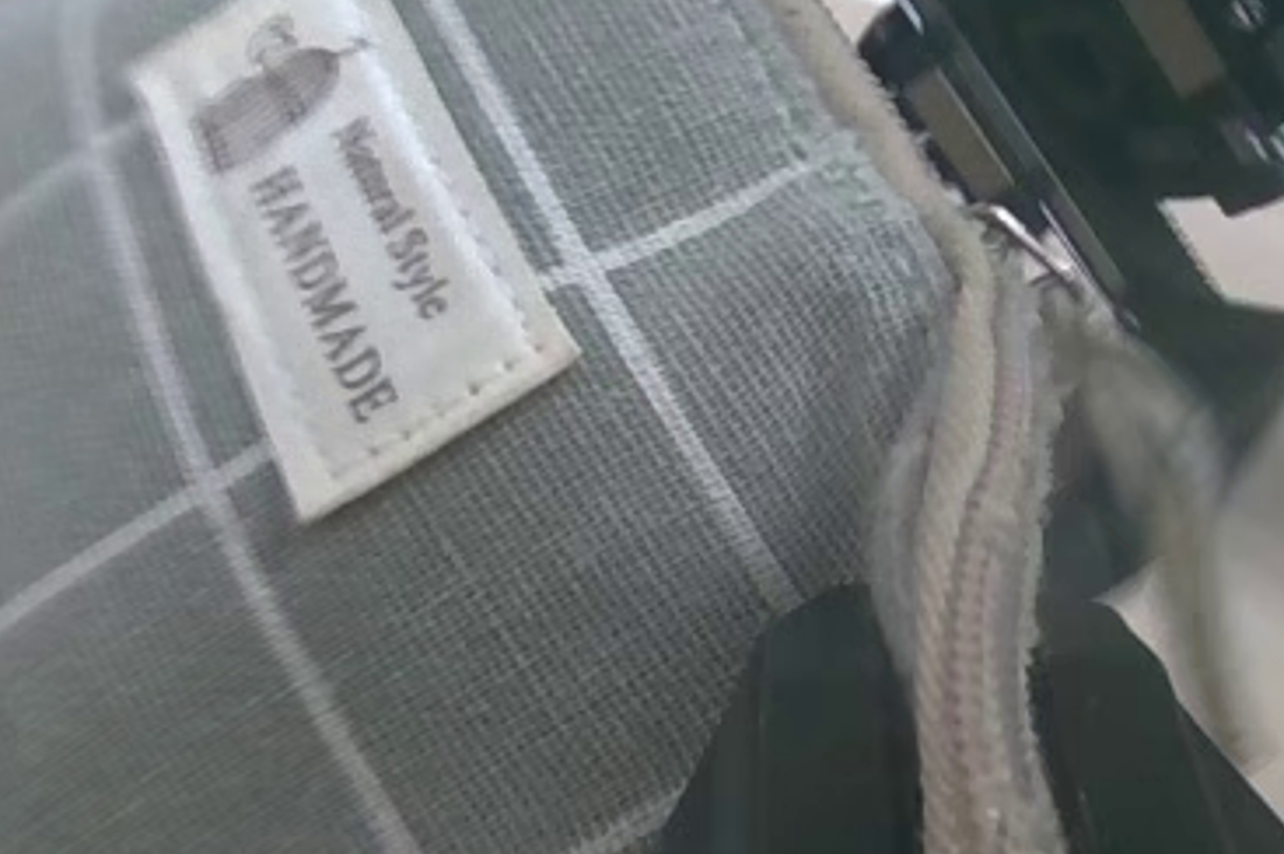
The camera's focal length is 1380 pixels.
The width across the white label works out to 1.0 inches.
